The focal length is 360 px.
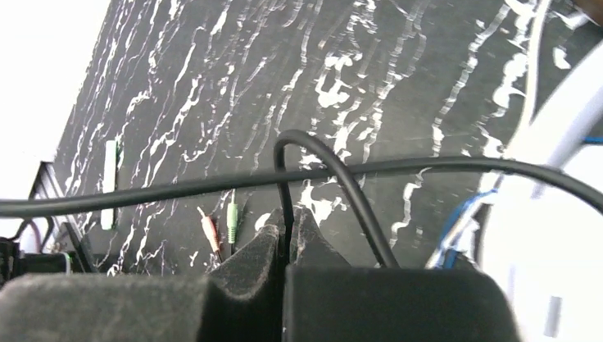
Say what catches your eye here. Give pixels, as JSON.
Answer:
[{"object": "thin black cord", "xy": [323, 157]}]

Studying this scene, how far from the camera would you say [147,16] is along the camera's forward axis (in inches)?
20.22

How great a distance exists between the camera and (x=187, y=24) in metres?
0.43

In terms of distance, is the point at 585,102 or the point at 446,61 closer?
the point at 585,102

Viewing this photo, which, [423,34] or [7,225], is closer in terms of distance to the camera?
[423,34]

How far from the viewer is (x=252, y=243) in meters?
0.10

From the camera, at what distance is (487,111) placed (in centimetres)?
18.9

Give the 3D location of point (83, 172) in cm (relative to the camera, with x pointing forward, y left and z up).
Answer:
(56.7, 34.6, -0.3)

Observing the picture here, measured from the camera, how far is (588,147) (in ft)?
0.50

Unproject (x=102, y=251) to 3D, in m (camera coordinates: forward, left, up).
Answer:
(0.467, 0.260, -0.105)

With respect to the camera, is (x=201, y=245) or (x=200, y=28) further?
(x=200, y=28)

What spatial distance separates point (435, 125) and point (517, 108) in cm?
4.3

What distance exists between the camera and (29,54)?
0.62 meters

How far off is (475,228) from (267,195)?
158mm

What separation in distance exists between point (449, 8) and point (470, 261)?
150mm

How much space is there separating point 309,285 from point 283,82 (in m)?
0.28

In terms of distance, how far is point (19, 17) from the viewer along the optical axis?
0.59m

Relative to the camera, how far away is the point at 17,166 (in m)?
0.68
